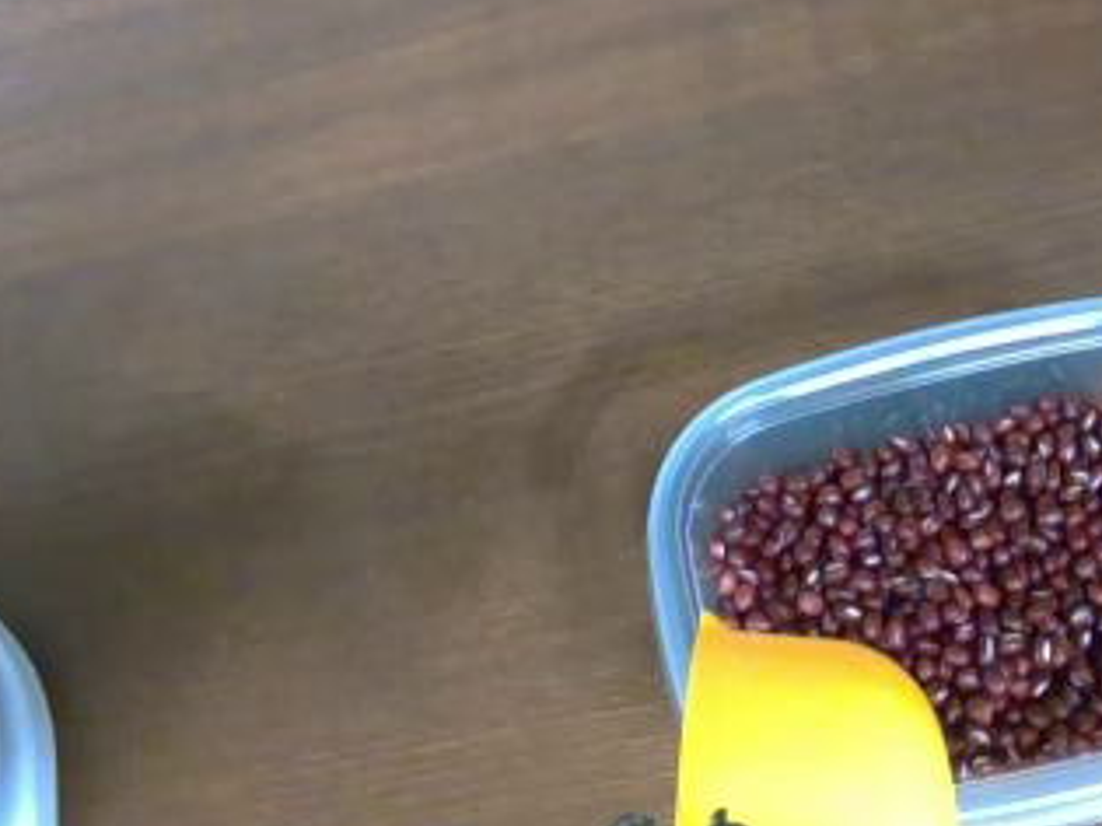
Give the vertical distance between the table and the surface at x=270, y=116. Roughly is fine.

0.00 m

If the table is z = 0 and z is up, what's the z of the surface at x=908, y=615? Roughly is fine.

0.05 m

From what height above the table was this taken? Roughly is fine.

0.34 m

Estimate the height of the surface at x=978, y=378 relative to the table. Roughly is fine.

0.06 m

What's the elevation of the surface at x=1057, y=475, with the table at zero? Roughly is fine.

0.04 m

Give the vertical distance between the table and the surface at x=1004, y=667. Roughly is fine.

0.05 m

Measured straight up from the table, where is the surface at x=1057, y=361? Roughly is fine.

0.06 m

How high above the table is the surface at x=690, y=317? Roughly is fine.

0.00 m

